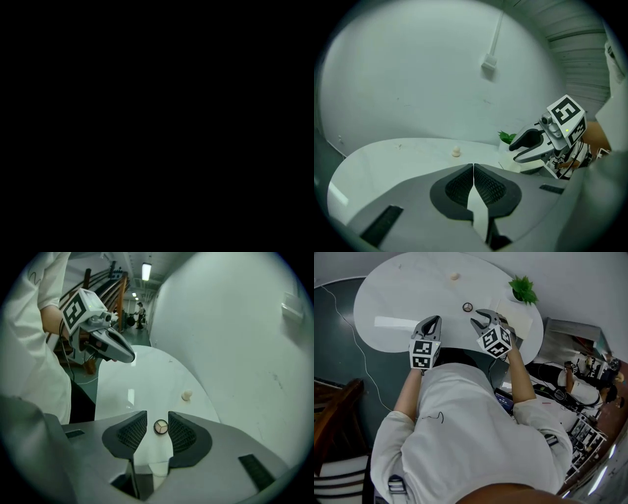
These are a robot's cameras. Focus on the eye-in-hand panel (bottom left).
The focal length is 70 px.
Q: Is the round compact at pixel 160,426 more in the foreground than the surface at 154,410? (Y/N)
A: Y
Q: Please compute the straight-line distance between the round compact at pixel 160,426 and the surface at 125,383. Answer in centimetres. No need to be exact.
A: 23 cm
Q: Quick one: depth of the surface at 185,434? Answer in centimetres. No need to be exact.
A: 7 cm
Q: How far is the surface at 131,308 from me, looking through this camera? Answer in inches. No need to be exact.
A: 119 in
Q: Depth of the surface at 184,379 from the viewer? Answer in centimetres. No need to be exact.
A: 43 cm
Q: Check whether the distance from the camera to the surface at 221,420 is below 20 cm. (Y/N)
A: N
